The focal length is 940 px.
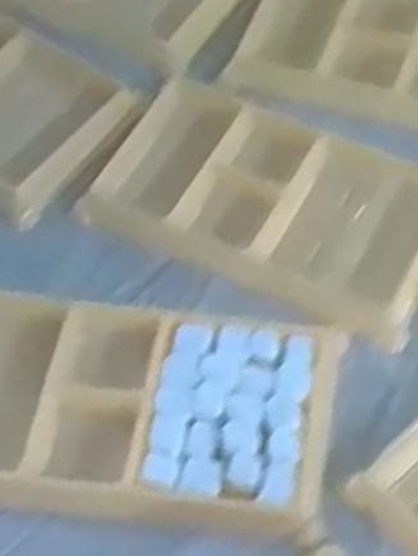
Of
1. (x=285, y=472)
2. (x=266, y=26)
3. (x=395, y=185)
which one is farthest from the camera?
(x=266, y=26)

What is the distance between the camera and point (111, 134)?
1.245 ft

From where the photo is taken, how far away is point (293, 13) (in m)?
0.41

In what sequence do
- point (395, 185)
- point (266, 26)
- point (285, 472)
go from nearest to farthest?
1. point (285, 472)
2. point (395, 185)
3. point (266, 26)

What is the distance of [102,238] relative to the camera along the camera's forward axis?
14.31 inches

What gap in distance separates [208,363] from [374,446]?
0.06 metres

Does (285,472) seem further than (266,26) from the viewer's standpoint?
No

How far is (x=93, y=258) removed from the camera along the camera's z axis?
0.36 m

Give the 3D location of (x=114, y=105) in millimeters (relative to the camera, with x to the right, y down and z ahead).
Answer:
(-37, -68, 383)

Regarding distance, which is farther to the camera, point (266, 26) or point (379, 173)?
point (266, 26)

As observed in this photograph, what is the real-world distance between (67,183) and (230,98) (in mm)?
77

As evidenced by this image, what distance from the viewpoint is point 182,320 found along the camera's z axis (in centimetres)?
33.1

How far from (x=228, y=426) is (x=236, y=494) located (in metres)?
0.02

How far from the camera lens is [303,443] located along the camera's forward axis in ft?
1.00

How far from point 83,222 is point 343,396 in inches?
4.85

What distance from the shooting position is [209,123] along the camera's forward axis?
38.7 cm

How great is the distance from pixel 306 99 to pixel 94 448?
0.554ft

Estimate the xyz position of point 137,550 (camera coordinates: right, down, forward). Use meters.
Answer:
(-0.023, 0.087, 0.299)

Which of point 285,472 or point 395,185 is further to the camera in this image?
point 395,185

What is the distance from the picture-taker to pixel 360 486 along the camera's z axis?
30.1 centimetres

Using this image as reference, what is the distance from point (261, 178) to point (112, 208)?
58 mm

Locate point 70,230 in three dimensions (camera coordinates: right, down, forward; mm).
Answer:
(-52, -18, 367)

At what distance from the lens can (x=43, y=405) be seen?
31.7 cm
